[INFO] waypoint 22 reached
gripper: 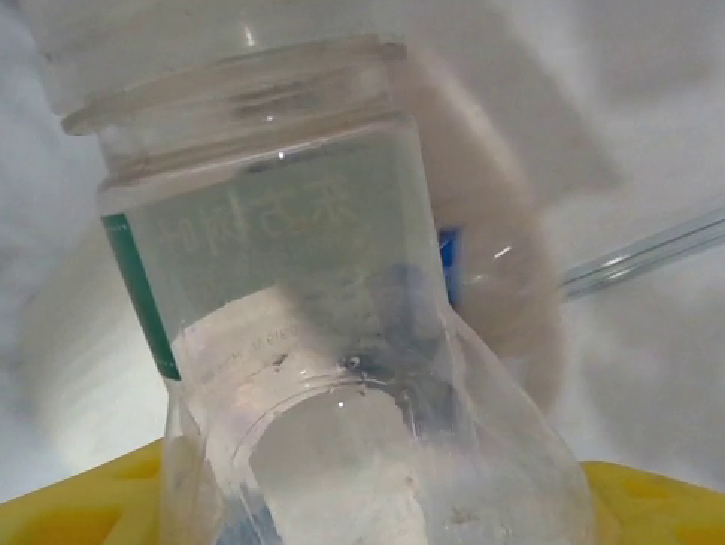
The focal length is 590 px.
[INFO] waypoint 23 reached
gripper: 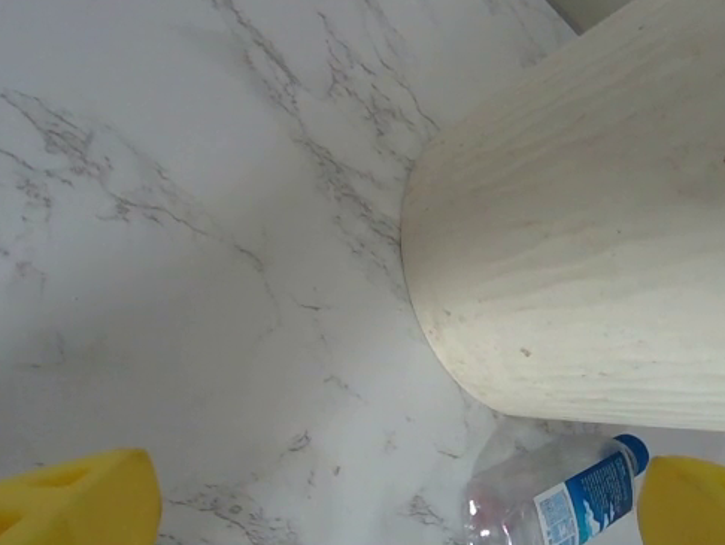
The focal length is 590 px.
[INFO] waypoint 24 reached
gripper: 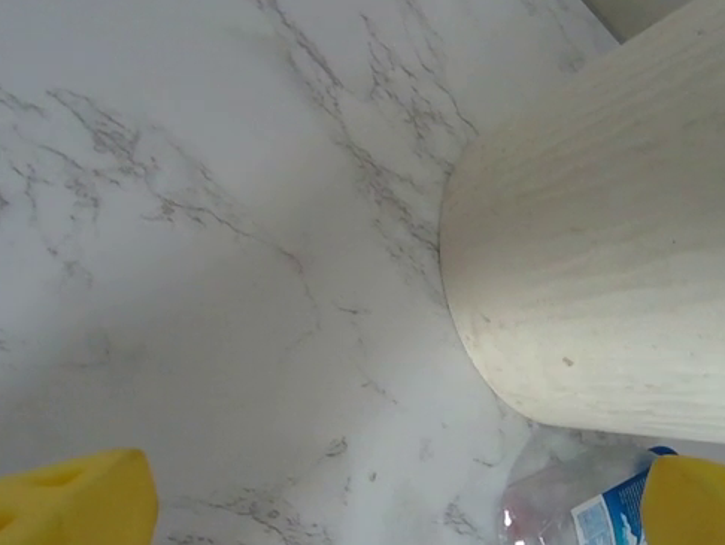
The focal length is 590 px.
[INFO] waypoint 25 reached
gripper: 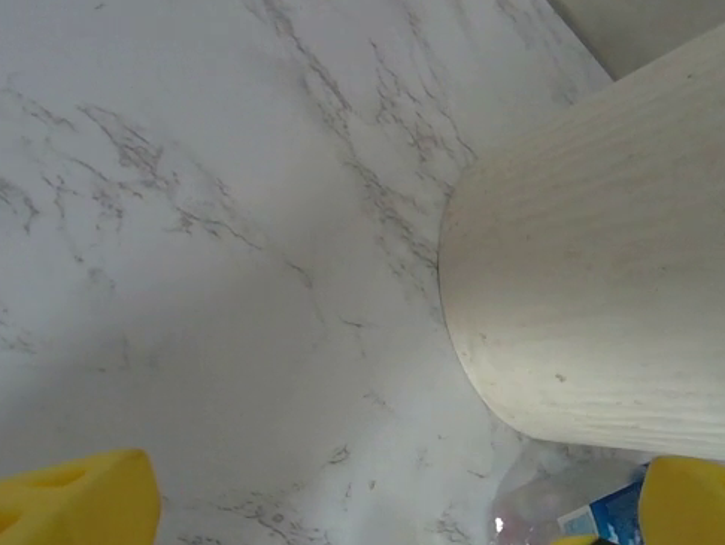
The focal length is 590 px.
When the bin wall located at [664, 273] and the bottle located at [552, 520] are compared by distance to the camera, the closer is the bin wall.
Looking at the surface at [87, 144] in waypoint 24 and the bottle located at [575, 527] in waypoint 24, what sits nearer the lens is the surface at [87, 144] in waypoint 24.
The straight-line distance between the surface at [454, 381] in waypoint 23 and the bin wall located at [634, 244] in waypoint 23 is 16.7 centimeters.
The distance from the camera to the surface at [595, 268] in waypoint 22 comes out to 85.9 centimeters.
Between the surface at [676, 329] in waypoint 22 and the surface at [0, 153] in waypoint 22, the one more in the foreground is the surface at [0, 153] in waypoint 22.
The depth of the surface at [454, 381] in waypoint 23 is 36.6 centimeters.
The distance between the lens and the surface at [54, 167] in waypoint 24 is 24.4 centimeters.
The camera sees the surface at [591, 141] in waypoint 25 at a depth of 29.3 centimeters.
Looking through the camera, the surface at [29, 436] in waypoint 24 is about 22.0 centimeters away.
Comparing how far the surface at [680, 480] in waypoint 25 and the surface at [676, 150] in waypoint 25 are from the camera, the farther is the surface at [676, 150] in waypoint 25.
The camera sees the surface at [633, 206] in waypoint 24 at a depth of 24.1 centimeters.
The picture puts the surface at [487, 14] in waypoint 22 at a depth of 53.3 centimeters.
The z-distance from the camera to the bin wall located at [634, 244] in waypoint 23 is 22.9 centimeters.
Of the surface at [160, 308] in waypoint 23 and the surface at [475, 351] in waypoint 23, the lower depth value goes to the surface at [160, 308] in waypoint 23.
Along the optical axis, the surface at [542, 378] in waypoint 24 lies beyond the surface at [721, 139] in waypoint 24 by 10.7 centimeters.
